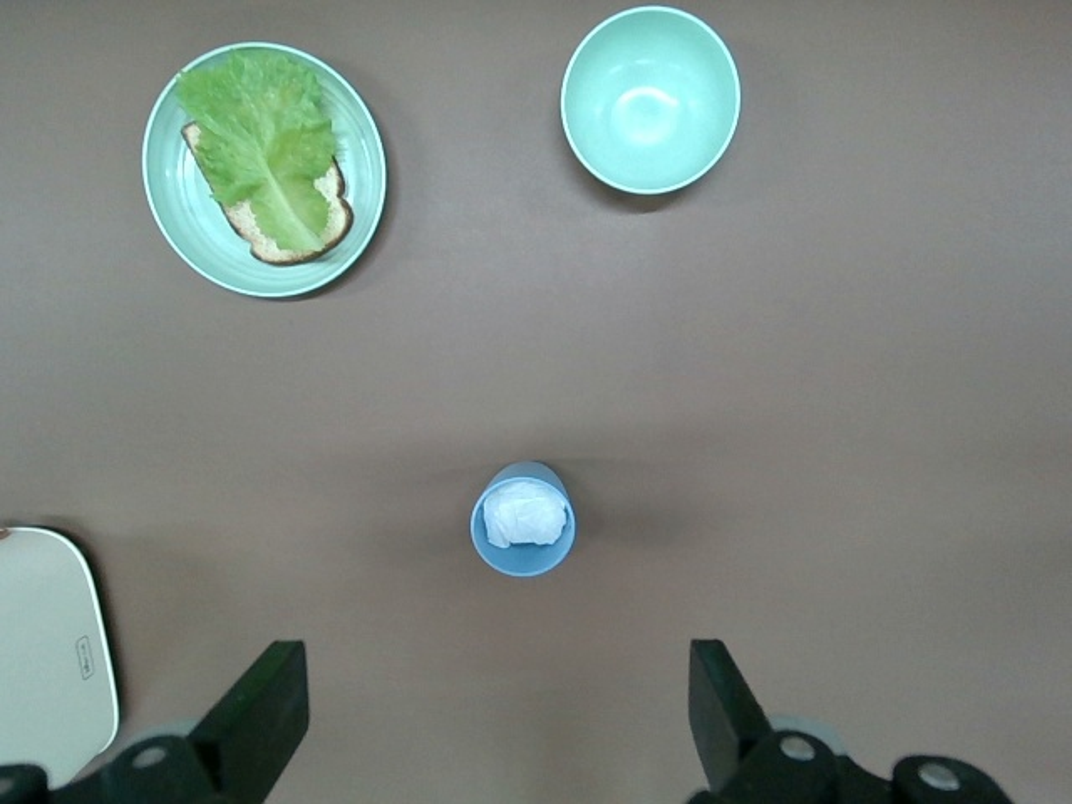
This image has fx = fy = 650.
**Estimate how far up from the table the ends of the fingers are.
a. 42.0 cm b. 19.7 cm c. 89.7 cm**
a

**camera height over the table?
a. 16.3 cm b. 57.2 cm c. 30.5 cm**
b

